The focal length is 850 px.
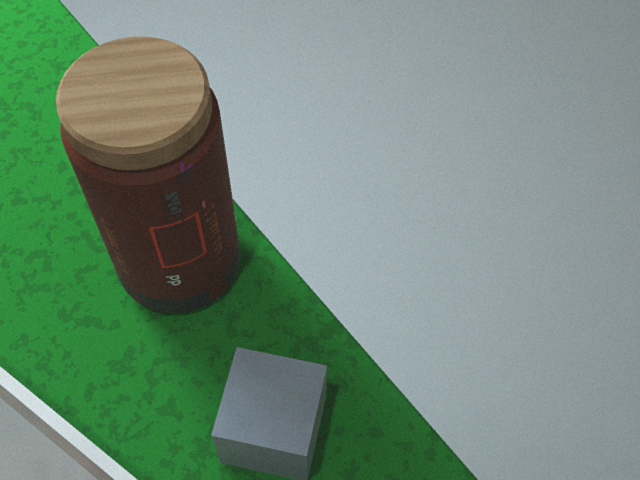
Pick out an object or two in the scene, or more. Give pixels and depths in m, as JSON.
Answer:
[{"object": "jar", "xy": [153, 169], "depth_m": 0.354}]

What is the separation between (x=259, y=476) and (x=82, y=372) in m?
0.11

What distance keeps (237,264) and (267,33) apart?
3.620ft

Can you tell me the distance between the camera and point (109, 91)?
35.4cm

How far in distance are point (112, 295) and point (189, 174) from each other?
13.8 centimetres

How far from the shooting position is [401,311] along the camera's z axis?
1.23 m

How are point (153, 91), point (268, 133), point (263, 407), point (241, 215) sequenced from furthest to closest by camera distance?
point (268, 133), point (241, 215), point (263, 407), point (153, 91)

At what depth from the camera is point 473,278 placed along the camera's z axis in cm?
126.0

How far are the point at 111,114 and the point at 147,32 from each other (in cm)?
121.8

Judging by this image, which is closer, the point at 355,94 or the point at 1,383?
the point at 1,383

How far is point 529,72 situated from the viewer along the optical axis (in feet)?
4.80

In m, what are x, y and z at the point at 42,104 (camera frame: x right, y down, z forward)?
(-0.176, -0.086, 0.540)

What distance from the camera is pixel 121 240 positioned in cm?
40.0

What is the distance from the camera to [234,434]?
15.24 inches

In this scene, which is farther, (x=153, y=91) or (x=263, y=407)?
(x=263, y=407)

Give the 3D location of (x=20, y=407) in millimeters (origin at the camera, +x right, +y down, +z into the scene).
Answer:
(-139, 77, 393)

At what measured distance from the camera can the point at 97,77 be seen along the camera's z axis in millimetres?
358

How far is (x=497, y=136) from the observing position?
1.39 meters
